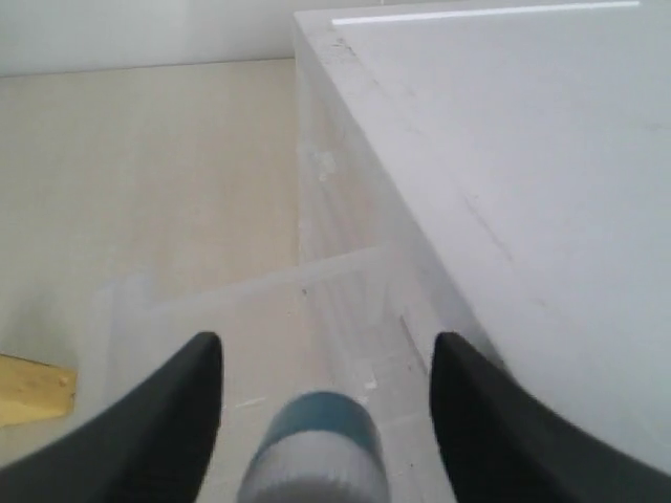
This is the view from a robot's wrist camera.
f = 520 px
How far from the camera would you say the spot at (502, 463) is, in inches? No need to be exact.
3
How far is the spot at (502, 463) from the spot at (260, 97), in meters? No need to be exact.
0.76
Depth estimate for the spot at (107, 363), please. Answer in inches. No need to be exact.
16
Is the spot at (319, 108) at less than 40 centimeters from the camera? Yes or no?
Yes
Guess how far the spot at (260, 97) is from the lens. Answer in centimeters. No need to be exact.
79
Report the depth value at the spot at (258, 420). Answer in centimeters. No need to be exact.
36
